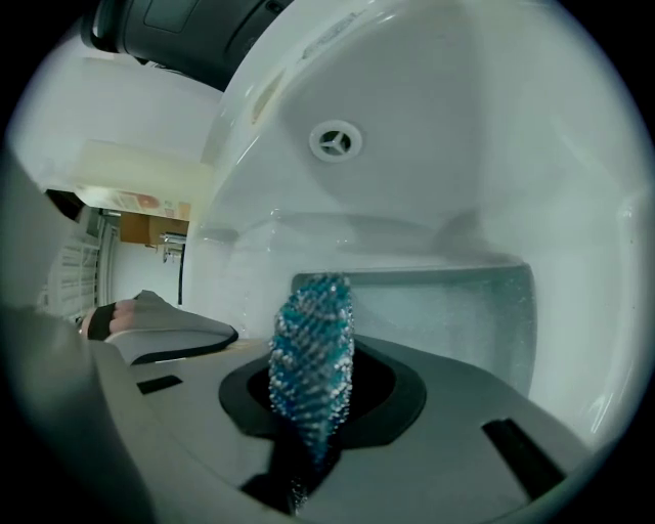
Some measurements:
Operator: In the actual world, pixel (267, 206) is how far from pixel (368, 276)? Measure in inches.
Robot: About 4.4in apart.
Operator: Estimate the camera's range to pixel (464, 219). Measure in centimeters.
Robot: Around 9.8cm.
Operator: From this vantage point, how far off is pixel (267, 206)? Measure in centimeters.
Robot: Roughly 13.7cm.
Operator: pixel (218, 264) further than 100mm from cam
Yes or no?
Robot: yes
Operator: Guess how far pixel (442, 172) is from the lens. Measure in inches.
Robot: Around 2.7in.
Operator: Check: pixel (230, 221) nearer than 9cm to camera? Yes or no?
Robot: no
